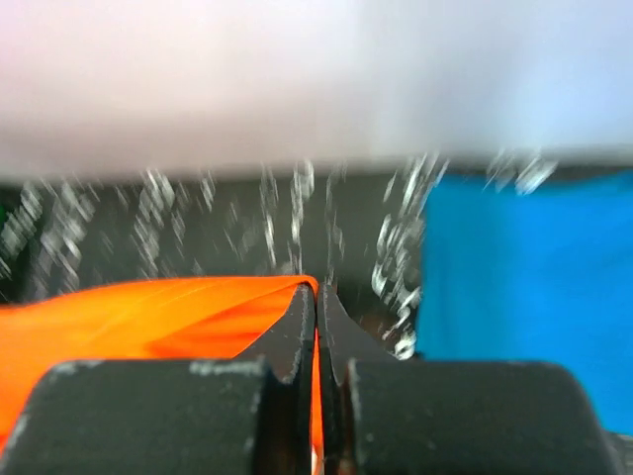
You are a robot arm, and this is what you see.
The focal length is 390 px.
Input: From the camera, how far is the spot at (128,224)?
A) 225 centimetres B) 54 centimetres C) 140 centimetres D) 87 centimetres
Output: B
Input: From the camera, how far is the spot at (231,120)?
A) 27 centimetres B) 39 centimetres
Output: B
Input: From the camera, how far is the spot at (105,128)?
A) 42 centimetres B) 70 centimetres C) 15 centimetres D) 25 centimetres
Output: A
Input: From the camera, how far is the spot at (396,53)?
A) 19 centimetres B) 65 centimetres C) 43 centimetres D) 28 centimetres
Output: D
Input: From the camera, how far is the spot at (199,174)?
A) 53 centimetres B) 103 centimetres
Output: A
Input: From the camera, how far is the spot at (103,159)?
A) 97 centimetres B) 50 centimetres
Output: B
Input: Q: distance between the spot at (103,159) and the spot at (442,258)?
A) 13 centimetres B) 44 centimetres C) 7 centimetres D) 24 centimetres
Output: B
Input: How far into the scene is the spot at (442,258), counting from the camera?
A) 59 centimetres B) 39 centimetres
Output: B
